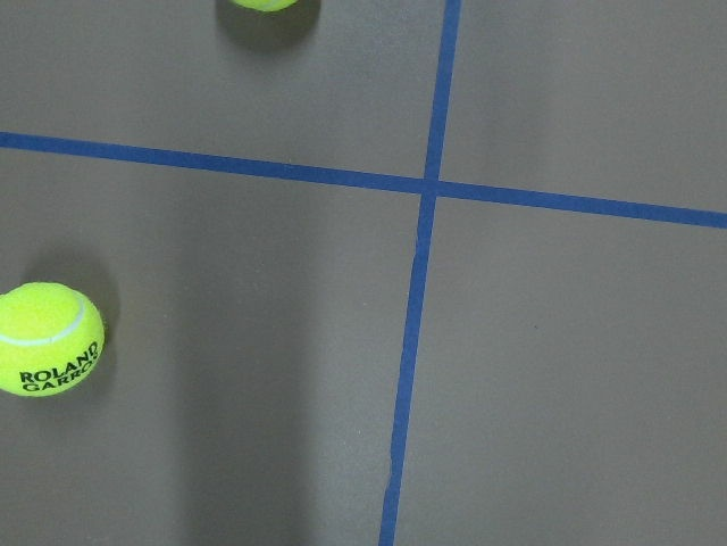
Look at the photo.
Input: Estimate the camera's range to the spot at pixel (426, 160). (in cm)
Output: About 34.6 cm
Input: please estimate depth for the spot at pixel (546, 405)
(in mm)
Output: About 356 mm
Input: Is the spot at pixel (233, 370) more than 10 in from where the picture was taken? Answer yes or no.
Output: Yes
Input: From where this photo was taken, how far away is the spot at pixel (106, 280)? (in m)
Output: About 0.352 m
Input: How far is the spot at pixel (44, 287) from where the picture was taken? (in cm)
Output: About 31.3 cm
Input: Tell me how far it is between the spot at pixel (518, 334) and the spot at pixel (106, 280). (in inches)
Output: About 11.0 in
